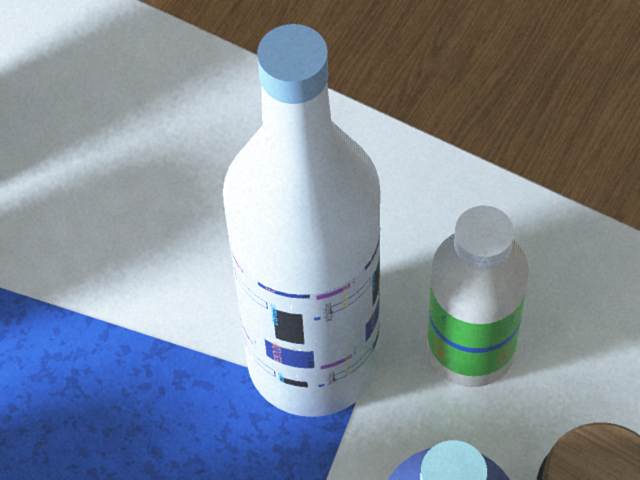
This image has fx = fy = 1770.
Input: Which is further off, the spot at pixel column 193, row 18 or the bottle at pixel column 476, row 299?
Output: the spot at pixel column 193, row 18
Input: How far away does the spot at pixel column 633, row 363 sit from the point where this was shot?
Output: roughly 101.0 centimetres
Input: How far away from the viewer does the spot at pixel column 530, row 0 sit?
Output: roughly 210.2 centimetres
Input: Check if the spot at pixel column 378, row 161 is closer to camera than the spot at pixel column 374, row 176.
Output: no
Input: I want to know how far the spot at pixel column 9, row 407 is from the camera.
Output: roughly 100.6 centimetres
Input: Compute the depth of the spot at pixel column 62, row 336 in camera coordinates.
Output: roughly 102.7 centimetres
